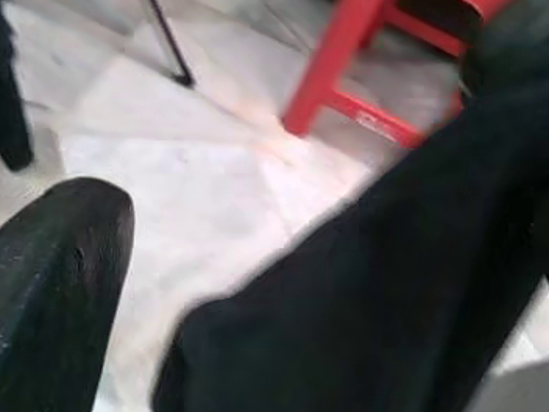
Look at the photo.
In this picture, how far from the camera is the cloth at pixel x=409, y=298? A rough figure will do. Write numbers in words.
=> four inches
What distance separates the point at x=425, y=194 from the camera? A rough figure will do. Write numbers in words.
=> four inches
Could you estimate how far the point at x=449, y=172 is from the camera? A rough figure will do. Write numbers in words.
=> four inches
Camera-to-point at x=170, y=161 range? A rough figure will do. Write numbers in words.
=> forty-one inches
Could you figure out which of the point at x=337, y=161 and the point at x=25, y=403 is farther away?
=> the point at x=337, y=161
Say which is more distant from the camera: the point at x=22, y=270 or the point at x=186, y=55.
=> the point at x=186, y=55
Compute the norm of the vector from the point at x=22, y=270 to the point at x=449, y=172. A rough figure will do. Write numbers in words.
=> three inches
